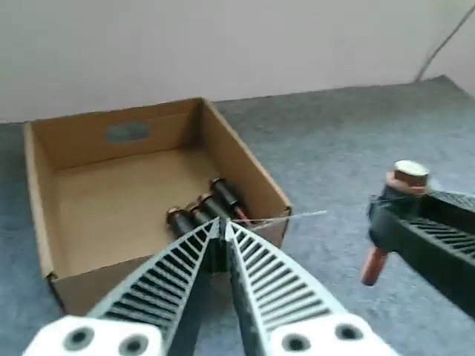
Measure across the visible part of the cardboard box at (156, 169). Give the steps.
Real size ≈ 17.7 cm
Endpoints: (35, 228), (235, 132)
Size in the image = √((235 - 35)² + (228 - 132)²) = 222 px
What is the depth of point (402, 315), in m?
0.277
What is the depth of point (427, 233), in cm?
12.5
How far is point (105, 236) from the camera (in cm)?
30.1
